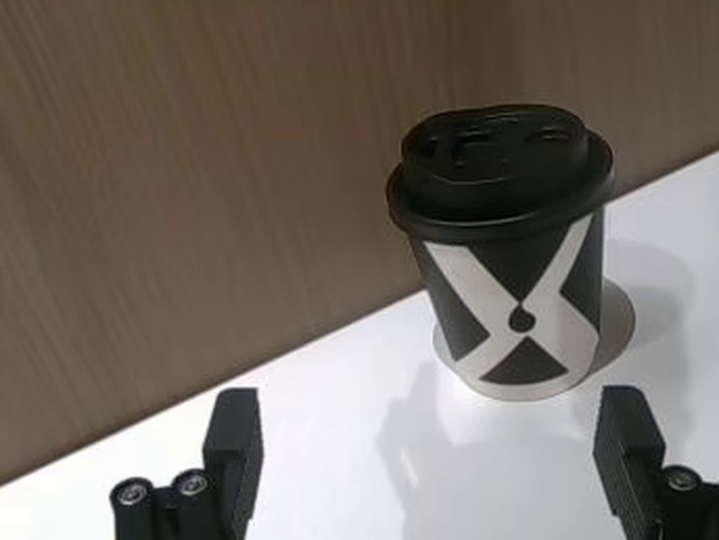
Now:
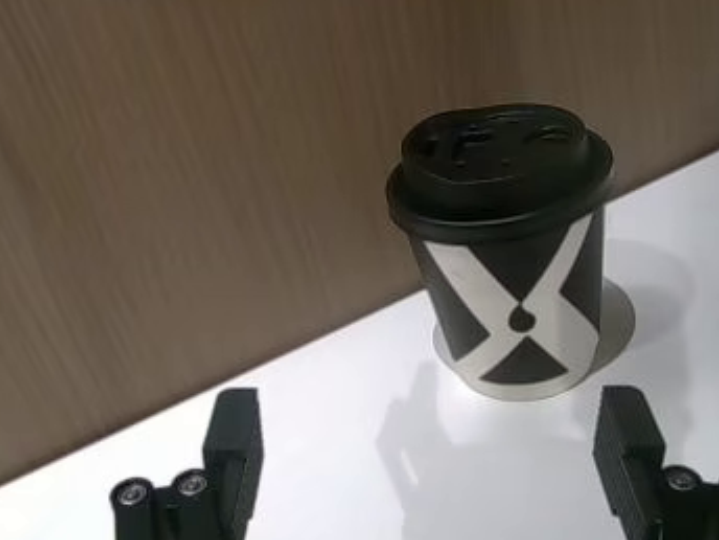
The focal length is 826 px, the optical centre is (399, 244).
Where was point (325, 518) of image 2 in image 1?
[325, 517]
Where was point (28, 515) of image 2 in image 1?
[28, 515]
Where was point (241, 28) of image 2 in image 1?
[241, 28]
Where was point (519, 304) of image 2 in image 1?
[519, 304]
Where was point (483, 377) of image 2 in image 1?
[483, 377]
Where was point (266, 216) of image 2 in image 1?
[266, 216]
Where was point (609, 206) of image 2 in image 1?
[609, 206]
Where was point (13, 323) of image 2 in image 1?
[14, 323]
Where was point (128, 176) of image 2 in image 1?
[128, 176]
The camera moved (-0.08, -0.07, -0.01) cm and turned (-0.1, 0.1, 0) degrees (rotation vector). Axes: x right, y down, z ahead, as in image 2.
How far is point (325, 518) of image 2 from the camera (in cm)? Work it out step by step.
In image 1: (325, 517)
Lens distortion: small
Without the rotation = (325, 517) rotated by (0.1, -0.1, 0) degrees = (324, 515)
Parallax in y = 515 − 518 = -3 px, too small to triangulate
Depth ≈ 31.3 cm
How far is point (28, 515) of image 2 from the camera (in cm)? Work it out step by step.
In image 1: (28, 515)
Lens distortion: small
Without the rotation = (28, 515) rotated by (0.1, -0.1, 0) degrees = (26, 514)
Parallax in x = 26 − 28 = -2 px, too small to triangulate
Depth ≈ 35.1 cm
